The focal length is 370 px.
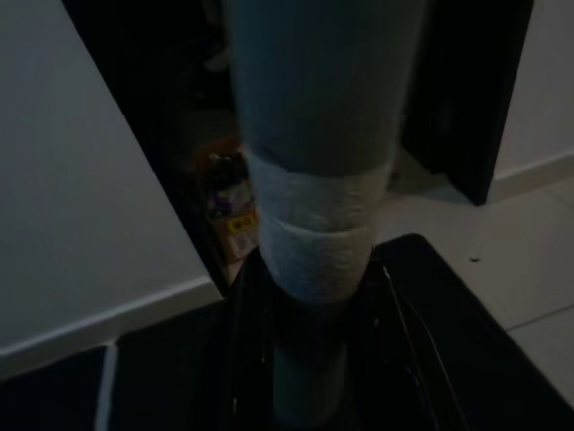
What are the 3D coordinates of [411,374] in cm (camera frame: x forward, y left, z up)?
(6.1, -2.1, -2.8)

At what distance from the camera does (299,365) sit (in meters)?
0.086

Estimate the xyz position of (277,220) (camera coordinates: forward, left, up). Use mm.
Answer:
(63, 2, -1)

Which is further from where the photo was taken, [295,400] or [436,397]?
[295,400]

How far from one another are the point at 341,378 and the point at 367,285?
0.121ft

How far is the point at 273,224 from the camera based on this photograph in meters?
0.064

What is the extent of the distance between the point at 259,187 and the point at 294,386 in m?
0.057

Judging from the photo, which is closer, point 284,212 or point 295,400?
point 284,212

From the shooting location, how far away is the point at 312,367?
8.6 cm

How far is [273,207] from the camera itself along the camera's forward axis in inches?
2.45

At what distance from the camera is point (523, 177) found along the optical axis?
0.873 metres

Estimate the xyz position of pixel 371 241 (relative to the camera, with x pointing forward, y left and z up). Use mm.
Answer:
(68, -16, -5)

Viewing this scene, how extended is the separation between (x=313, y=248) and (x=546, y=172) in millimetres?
1041

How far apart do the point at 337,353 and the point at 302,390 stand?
0.054 feet

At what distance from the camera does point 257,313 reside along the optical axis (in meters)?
0.067

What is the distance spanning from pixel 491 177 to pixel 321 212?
37.01 inches

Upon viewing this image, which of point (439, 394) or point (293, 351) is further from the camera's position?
point (293, 351)

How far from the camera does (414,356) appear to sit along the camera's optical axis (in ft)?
0.208

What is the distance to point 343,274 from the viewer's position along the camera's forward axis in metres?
0.067

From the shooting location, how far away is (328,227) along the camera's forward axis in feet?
0.197

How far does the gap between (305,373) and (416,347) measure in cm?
3.3
